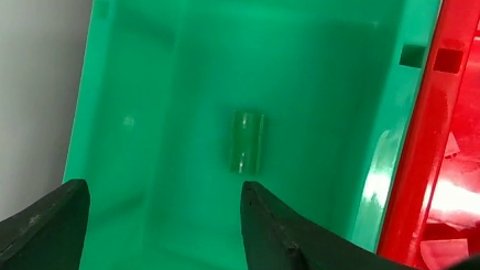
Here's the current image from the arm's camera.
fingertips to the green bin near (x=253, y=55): 0.106 m.
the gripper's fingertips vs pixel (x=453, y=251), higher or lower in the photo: Higher.
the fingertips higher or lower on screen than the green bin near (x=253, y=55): Lower.
